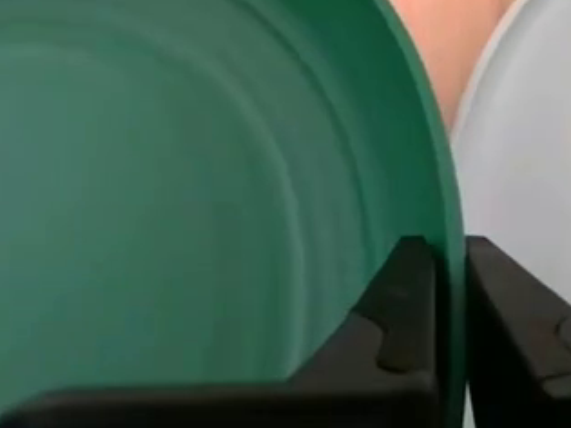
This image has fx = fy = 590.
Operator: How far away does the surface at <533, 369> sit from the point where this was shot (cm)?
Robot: 5.9 centimetres
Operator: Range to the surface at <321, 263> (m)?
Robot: 0.136 metres
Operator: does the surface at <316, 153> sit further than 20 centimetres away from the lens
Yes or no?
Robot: no
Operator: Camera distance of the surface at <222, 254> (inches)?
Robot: 5.8 inches
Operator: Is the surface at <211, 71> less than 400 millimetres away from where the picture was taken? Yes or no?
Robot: yes
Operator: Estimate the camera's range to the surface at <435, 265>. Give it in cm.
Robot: 9.2 centimetres
